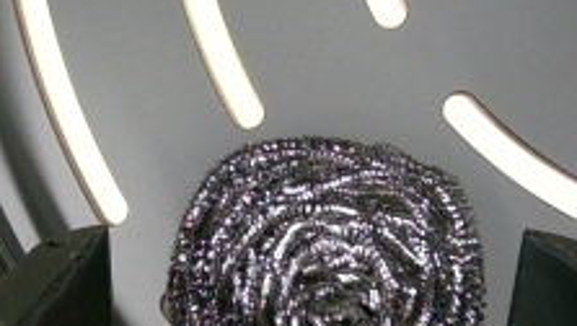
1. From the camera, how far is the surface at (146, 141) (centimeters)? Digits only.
13.9
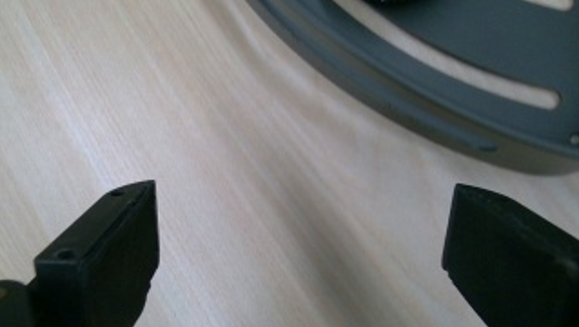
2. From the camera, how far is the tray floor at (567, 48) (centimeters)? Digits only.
16.5
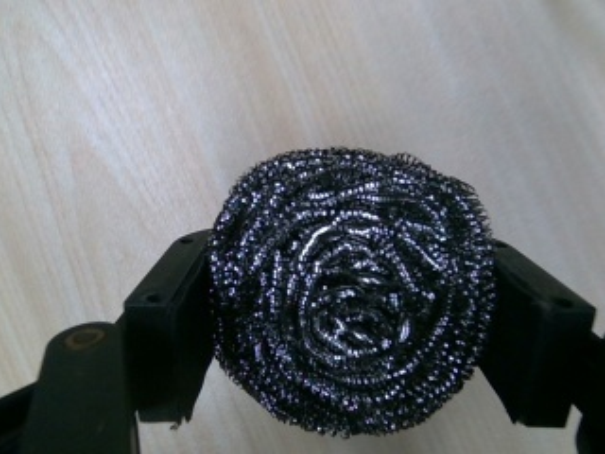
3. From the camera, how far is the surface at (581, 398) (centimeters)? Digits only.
6.7
